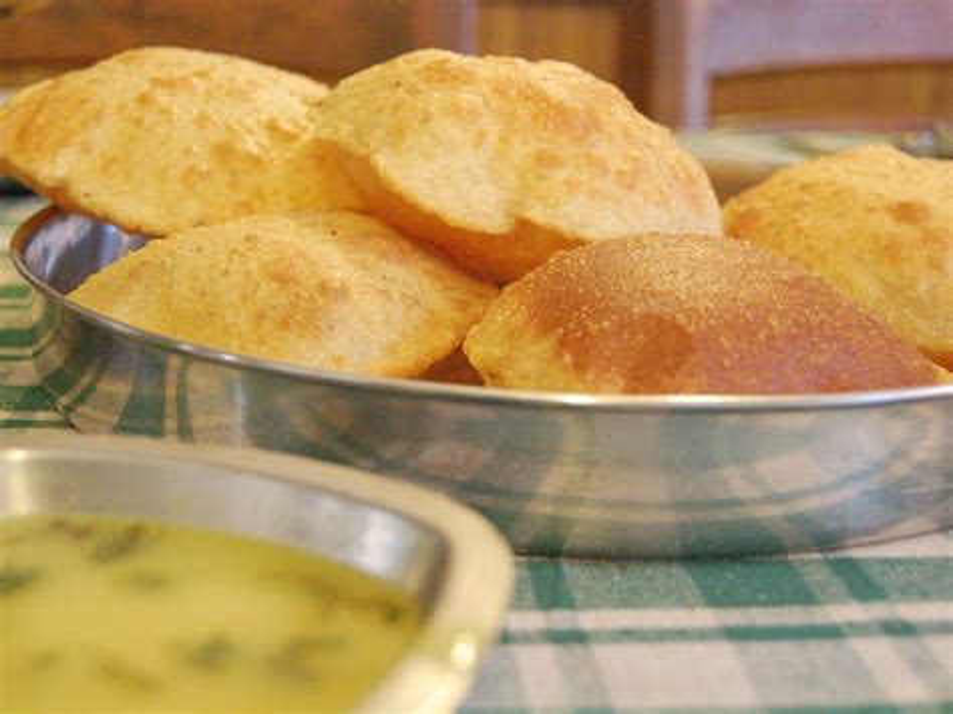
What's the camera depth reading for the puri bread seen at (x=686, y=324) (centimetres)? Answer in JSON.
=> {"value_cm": 52.4}
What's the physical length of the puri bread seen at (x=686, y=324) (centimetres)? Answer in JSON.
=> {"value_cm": 11.5}
